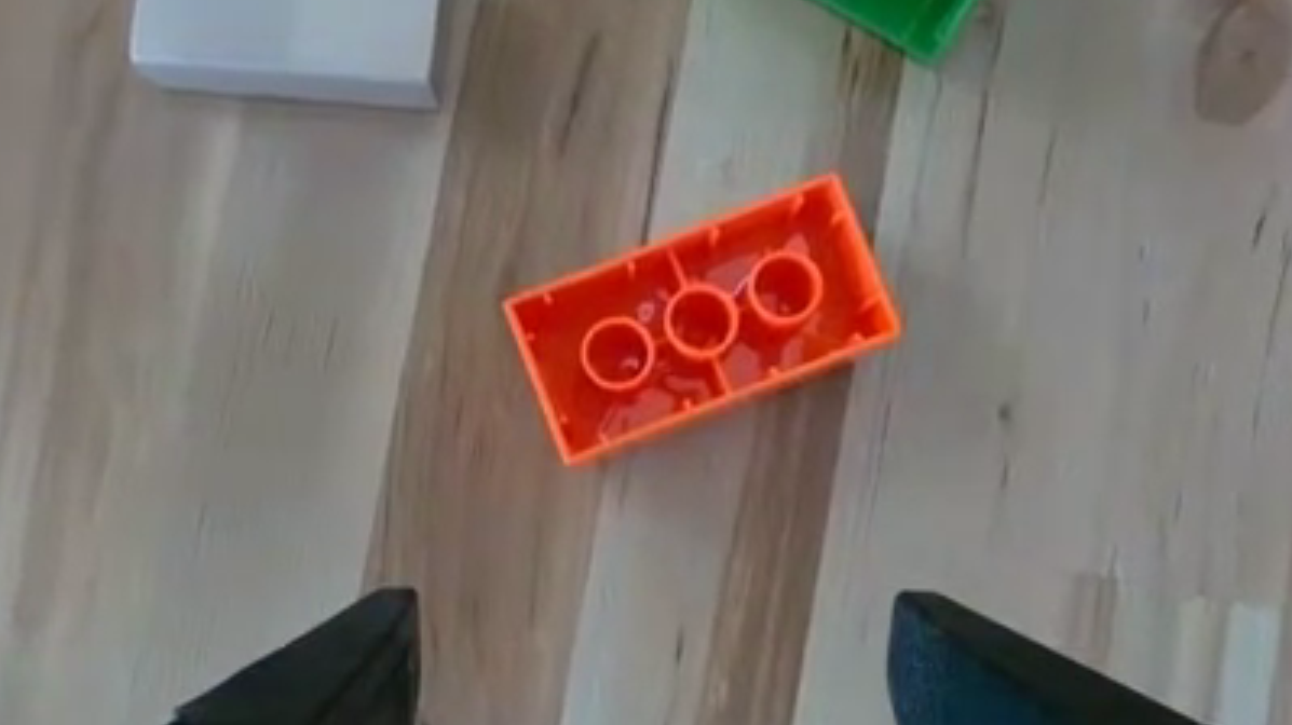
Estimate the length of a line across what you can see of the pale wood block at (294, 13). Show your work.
Actual size ≈ 6.3 cm
Opposite edges: (133, 1), (446, 25)
Apparent size = √((446 − 133)² + (25 − 1)²) = 314 px
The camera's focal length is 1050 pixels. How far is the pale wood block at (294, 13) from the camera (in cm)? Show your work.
Distance from the camera = focal length × actual size / apparent size = 1050 × 6.3 / 314 = 21.1 cm
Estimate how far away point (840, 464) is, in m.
0.204
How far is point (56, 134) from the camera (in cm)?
21.8
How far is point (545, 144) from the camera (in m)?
0.212
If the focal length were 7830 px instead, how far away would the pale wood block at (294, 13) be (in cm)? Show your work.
Distance from the camera = focal length × actual size / apparent size = 7830 × 6.3 / 314 = 157.1 cm
